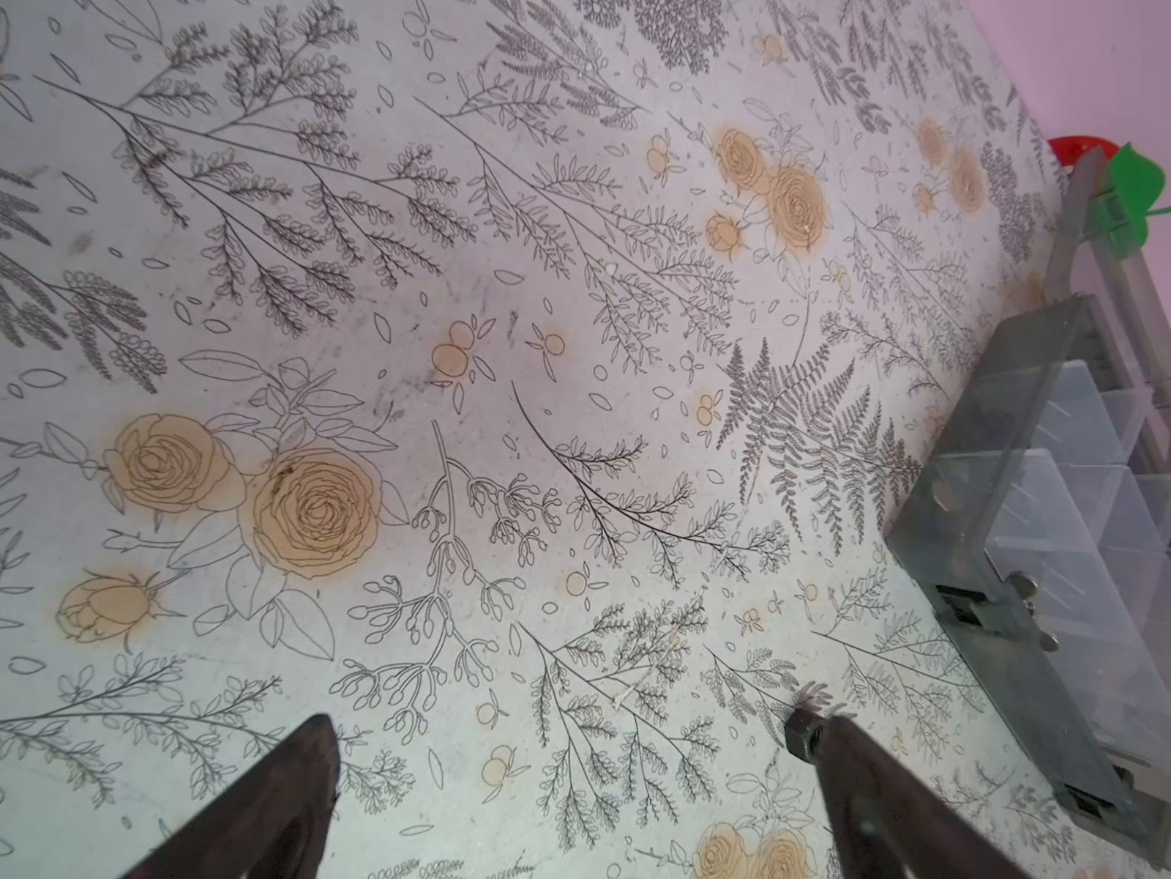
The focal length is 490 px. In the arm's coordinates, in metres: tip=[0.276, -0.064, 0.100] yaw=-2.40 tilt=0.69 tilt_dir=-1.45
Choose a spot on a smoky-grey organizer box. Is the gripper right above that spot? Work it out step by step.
Smoky-grey organizer box: at (1047, 532)
Going straight down, the gripper lands at: (462, 632)
Error right in the picture: about 0.314 m
Error up in the picture: about 0.029 m
Picture right, in the arm's axes = (cos(yaw), sin(yaw)) = (cos(-2.40), sin(-2.40)) = (-0.737, -0.675)
Picture up, in the arm's axes = (-sin(yaw), cos(yaw)) = (0.675, -0.737)
Move = error right * picture right + error up * picture up = 0.314 * (-0.737, -0.675) + 0.029 * (0.675, -0.737) = (-0.212, -0.233) m
New position = tip + move = (0.276, -0.064) + (-0.212, -0.233) = (0.064, -0.297) m
Length of the move = sqrt((-0.212)^2 + (-0.233)^2) = 0.315 m
Lined up (within 0.02 m)? 0.315 >= 0.02, so no
